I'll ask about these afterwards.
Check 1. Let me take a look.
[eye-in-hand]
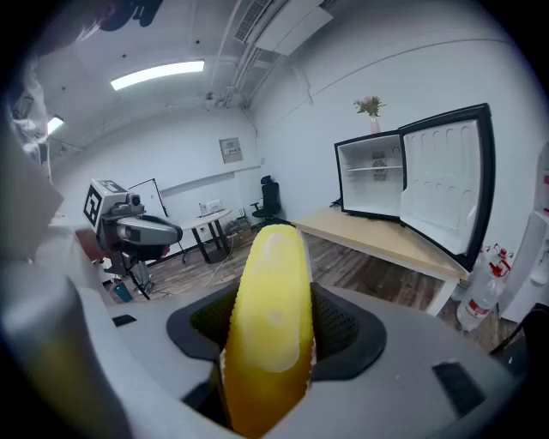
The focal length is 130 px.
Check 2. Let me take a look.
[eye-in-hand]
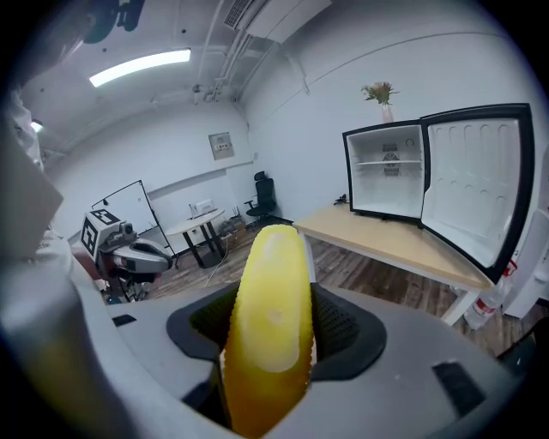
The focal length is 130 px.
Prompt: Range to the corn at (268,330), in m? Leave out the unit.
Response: 0.07

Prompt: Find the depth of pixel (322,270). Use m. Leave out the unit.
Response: 1.34

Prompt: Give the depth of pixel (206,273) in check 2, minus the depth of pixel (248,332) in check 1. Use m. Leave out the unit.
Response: 1.65

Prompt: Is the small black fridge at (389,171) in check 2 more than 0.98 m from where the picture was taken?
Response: No.

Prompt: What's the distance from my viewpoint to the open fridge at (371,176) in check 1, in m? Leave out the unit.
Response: 0.76

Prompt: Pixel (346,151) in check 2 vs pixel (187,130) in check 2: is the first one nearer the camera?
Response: Yes.

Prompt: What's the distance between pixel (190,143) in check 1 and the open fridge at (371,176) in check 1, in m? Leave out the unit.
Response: 3.06

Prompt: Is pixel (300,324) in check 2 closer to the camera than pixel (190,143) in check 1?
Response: Yes.

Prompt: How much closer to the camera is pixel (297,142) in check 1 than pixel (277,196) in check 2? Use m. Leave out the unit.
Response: 0.81

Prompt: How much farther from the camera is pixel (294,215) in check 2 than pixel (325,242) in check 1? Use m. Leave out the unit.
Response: 0.55

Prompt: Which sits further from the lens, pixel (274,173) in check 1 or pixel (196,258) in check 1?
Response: pixel (274,173) in check 1

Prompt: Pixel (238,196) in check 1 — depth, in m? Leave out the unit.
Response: 2.92

